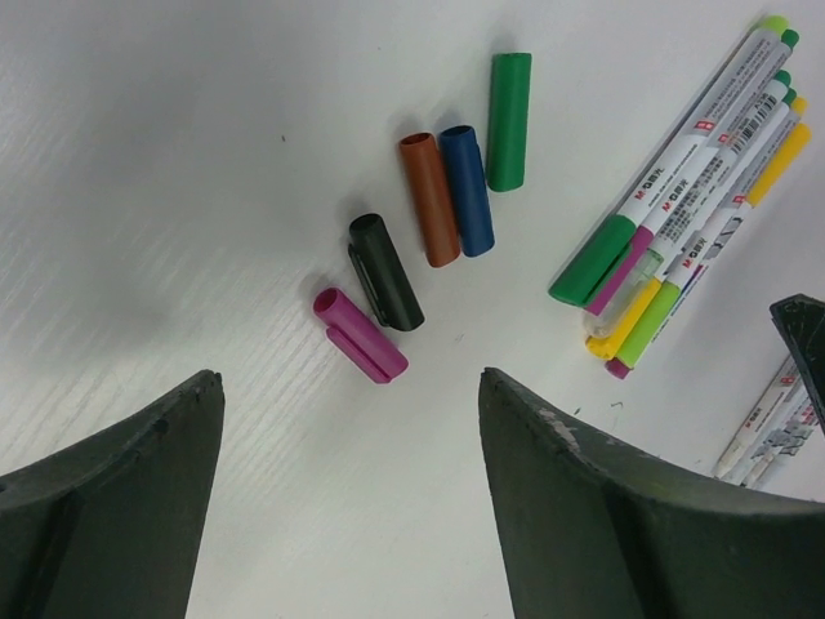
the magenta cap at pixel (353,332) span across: 1.3 centimetres.
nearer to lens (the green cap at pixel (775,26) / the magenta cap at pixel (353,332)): The magenta cap.
